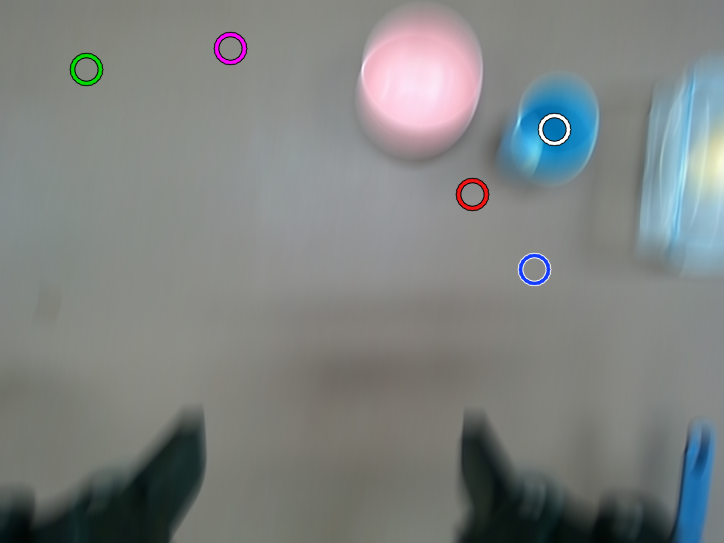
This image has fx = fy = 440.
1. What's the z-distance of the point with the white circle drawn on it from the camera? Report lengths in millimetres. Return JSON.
{"result_mm": 496}
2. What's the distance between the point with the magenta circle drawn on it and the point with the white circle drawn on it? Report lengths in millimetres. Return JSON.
{"result_mm": 398}
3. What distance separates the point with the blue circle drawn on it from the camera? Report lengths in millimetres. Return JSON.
{"result_mm": 556}
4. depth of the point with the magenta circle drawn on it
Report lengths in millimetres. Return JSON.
{"result_mm": 531}
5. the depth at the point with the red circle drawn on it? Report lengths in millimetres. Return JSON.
{"result_mm": 547}
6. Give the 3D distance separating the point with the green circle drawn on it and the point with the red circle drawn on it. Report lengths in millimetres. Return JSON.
{"result_mm": 501}
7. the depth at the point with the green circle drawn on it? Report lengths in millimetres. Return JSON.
{"result_mm": 534}
